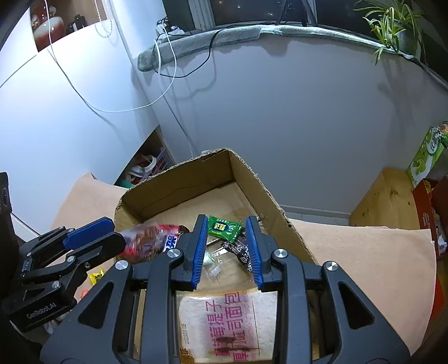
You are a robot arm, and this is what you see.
further back: the bread package seen at (224, 322) or the dark wrapped bar seen at (241, 249) ... the dark wrapped bar
measured distance the spot at (82, 179) to the bread package seen at (224, 322) ... 48 cm
the green candy packet seen at (224, 228) distance from lens ... 20 cm
the spot at (196, 297) z-depth ... 12 cm
the spot at (184, 276) depth from viewpoint ... 7 cm
the spot at (172, 90) depth ... 53 cm
the green candy packet seen at (224, 228)–the dark wrapped bar seen at (241, 249) distance ... 3 cm
range to the spot at (82, 179) ... 36 cm
